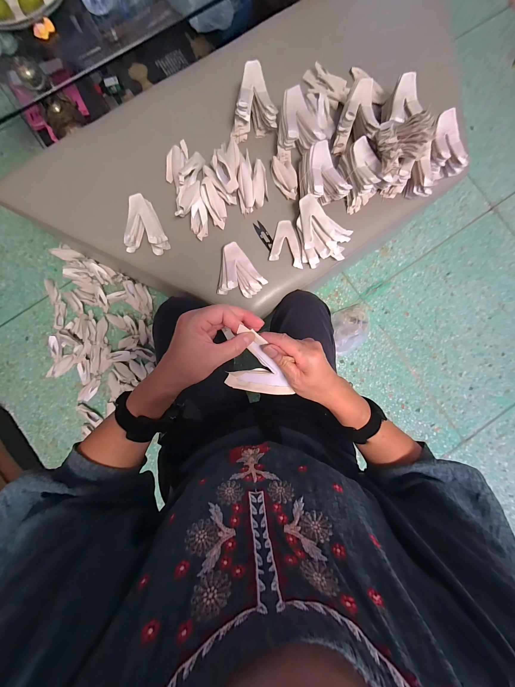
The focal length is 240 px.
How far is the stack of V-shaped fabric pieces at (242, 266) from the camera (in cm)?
55.2
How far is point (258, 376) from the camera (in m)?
0.274
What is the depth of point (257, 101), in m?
0.520
